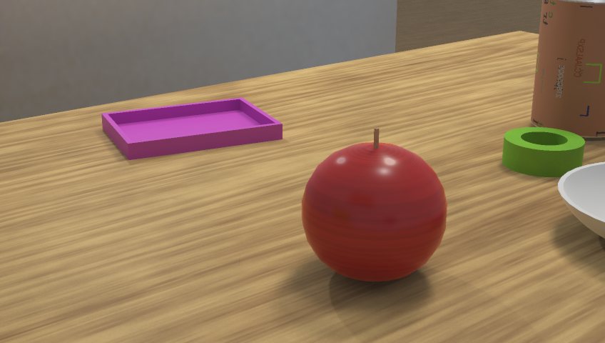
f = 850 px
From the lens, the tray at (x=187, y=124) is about 0.684 m away.
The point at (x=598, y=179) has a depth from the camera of 0.525 m.
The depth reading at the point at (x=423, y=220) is 0.404 m.
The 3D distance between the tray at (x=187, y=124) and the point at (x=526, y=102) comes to 0.303 m.
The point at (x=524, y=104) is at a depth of 0.755 m.
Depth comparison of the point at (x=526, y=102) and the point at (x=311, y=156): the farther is the point at (x=526, y=102).
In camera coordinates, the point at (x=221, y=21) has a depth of 1.085 m.
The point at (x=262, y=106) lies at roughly 0.748 m from the camera.
